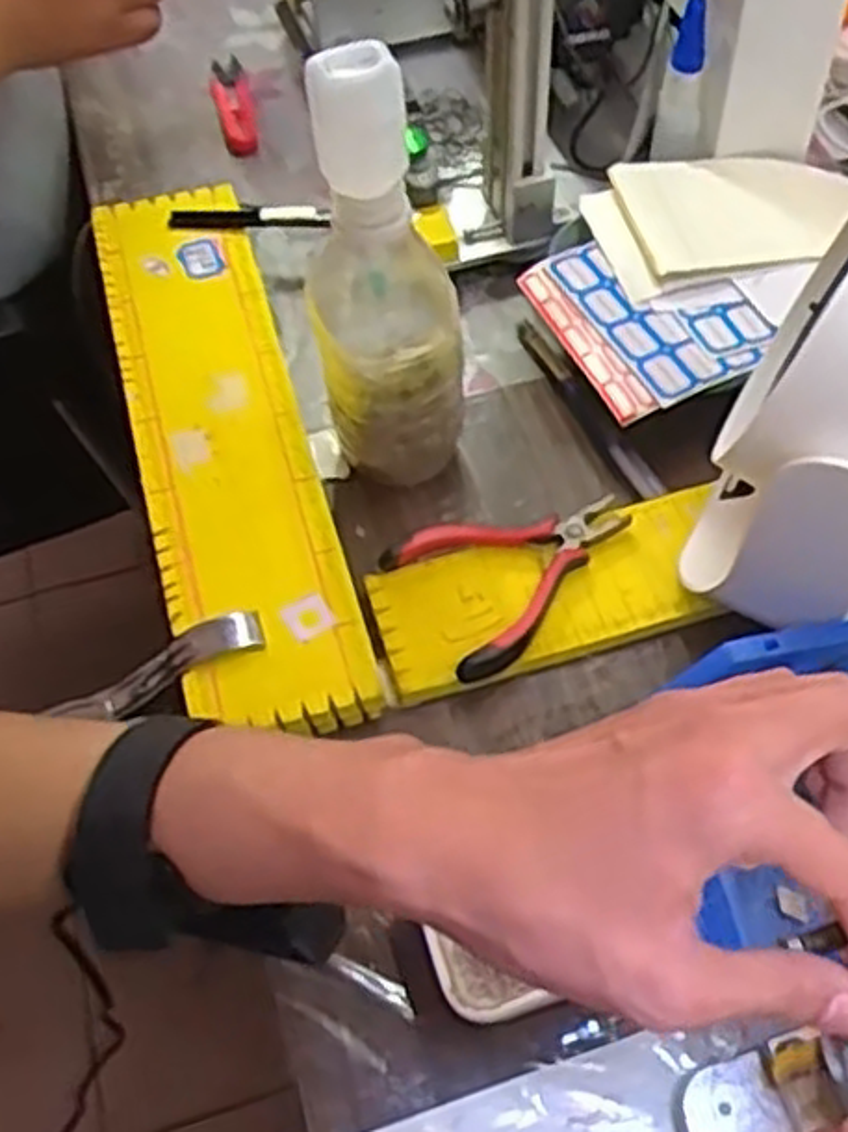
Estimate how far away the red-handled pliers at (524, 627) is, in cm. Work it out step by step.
Opposite edges: (380, 569), (631, 516)
Physical size across the line of sight ≈ 12.1 cm
Size in the image = sqrt((631 - 380)^2 + (569 - 516)^2) = 257 px
Focal length ≈ 1130 px
Depth = focal length * physical size / size in the image = 1130 * 12.1 / 257 = 53.2 cm
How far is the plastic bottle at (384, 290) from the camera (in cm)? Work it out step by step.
Opposite edges: (323, 49), (423, 482)
Physical size across the line of sight ≈ 20.0 cm
Size in the image = sqrt((423 - 323)^2 + (482 - 49)^2) = 444 px
Depth = focal length * physical size / size in the image = 1130 * 20.0 / 444 = 50.9 cm
